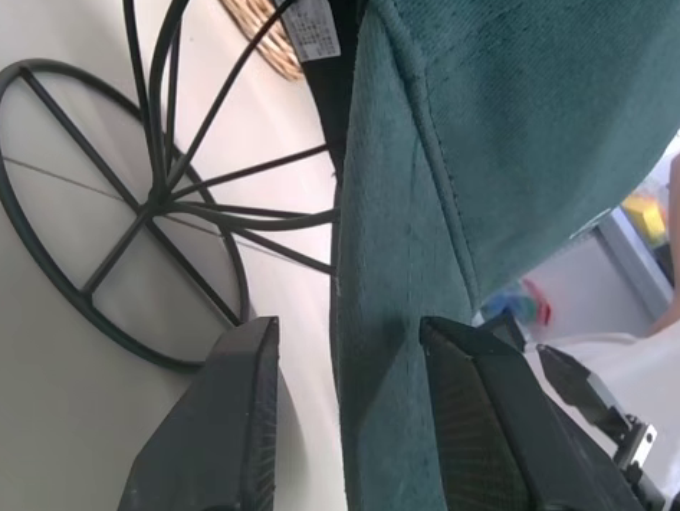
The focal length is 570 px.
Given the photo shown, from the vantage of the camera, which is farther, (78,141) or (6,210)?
(78,141)

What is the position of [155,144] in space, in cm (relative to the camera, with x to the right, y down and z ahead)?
(-7.7, -4.6, 23.5)

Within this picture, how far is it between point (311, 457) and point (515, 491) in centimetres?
18.2

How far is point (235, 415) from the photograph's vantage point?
0.215ft

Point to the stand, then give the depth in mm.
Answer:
(147, 216), 210 mm

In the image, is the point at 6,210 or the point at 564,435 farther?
the point at 6,210

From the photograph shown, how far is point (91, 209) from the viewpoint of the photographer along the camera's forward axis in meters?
0.183

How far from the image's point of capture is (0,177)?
149 mm

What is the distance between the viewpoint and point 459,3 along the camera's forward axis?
9.7 cm

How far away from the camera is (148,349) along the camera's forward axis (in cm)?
16.9

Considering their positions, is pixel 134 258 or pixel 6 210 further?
pixel 134 258

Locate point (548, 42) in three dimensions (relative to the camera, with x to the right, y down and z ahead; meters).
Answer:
(0.039, -0.040, 0.112)

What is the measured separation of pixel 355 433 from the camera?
0.097 m

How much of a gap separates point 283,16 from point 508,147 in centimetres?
5.4

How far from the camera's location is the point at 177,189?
24.0cm

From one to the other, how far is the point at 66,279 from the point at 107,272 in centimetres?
2.0

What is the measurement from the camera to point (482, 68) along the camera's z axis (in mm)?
107

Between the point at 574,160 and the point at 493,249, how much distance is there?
2.8 centimetres
